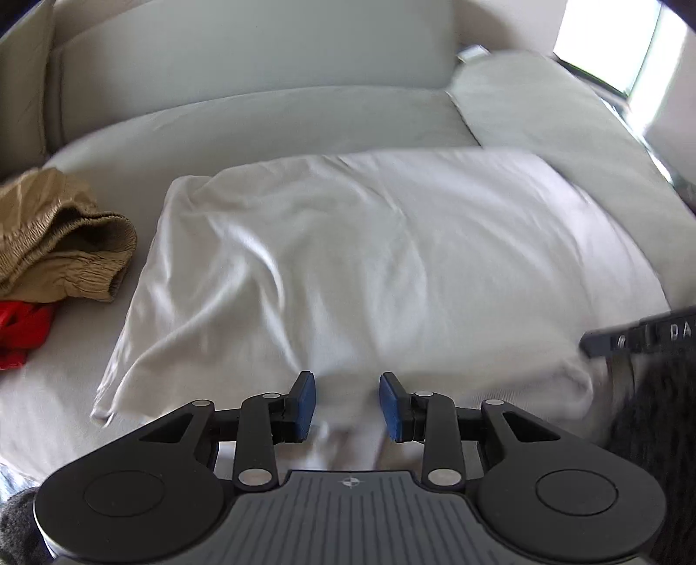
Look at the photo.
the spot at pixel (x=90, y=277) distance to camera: 172 millimeters
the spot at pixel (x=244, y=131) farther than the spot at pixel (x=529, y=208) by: 83 millimeters
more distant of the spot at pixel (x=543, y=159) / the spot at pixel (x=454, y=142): the spot at pixel (x=454, y=142)
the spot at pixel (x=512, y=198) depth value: 276 millimeters
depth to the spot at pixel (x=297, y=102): 405 millimeters
